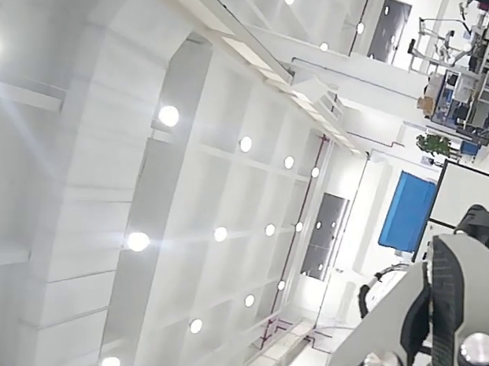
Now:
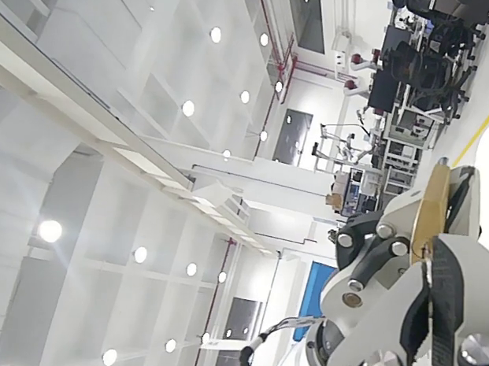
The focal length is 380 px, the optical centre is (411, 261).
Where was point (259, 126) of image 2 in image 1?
[356, 17]
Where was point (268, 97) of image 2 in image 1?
out of view
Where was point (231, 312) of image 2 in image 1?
[322, 206]
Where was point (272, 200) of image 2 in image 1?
[365, 99]
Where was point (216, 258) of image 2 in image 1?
[310, 153]
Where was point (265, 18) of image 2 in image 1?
out of view
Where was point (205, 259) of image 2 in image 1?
[301, 153]
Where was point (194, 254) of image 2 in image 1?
[291, 148]
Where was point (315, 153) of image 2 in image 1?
[411, 50]
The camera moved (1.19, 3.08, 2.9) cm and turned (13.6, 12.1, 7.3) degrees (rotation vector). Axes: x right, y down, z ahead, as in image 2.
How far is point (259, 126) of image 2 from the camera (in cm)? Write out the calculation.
In image 1: (356, 17)
Lens distortion: too large to triangulate
Depth: about 624.1 cm
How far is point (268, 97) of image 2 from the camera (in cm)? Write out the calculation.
In image 1: out of view, so can't triangulate
Depth: about 632.7 cm
